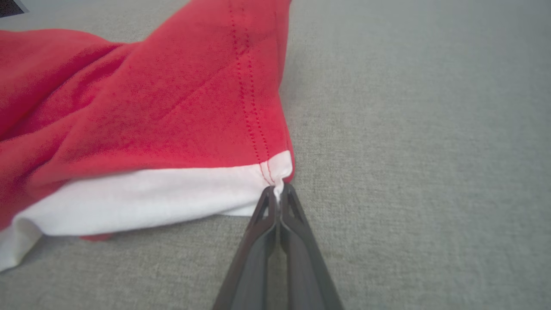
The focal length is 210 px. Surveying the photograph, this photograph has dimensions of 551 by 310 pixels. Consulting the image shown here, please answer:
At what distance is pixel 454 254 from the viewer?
83 mm

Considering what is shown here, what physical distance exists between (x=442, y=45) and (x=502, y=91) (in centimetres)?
5.6

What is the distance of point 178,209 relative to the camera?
3.83 inches

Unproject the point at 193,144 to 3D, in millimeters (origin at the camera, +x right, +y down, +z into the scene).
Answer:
(-41, -15, 107)

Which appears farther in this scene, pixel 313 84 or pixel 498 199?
pixel 313 84

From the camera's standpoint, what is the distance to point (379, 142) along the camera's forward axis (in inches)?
4.34

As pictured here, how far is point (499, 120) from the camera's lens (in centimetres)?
11.5

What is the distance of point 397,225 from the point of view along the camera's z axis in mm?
90

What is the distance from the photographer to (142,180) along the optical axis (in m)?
0.103

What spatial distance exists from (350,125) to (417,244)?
0.216 ft

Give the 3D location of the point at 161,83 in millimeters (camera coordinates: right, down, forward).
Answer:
(-52, -42, 98)

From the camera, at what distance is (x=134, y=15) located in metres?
0.218

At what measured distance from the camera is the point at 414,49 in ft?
0.500

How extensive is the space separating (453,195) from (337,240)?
0.059 metres

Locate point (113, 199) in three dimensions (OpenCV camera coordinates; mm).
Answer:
(-76, 13, 99)

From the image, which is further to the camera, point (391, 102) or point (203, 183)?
point (391, 102)

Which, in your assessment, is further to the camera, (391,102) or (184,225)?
(391,102)

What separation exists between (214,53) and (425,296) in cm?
13.3

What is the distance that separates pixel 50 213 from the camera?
0.096m

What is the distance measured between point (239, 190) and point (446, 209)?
0.094 m

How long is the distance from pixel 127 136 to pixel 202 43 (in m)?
0.057
